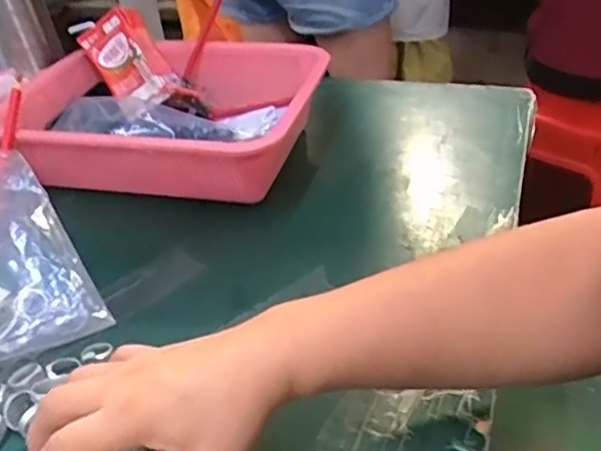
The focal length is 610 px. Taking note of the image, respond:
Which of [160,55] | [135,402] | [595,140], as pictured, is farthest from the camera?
[595,140]

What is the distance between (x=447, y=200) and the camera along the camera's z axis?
21.01 inches

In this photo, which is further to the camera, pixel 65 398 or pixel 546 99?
pixel 546 99

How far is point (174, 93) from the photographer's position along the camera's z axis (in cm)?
65.0

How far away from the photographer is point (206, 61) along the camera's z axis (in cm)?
66.6

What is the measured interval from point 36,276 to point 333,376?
25.8 centimetres

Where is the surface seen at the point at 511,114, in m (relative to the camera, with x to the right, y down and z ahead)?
(0.226, -0.119, 0.644)

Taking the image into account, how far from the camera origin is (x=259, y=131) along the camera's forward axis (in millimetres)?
613

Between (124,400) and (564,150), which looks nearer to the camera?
(124,400)

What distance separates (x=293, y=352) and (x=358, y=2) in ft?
2.726

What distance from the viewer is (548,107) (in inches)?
46.57

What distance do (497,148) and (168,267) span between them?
343 mm

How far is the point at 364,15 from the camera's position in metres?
1.033

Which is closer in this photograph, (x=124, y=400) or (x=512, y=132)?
(x=124, y=400)

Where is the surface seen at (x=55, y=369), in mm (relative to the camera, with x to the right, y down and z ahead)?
(-165, 97, 417)

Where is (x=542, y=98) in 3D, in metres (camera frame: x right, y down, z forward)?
(0.478, -0.250, 1.183)

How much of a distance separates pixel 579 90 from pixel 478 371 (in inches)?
39.88

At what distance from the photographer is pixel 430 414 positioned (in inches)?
14.62

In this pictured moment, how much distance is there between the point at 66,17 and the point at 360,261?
1772 mm

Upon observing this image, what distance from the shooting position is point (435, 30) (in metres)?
1.292

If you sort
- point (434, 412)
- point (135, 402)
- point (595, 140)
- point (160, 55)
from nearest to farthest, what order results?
point (135, 402)
point (434, 412)
point (160, 55)
point (595, 140)

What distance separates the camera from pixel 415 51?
4.104ft

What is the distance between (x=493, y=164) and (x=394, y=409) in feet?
0.975
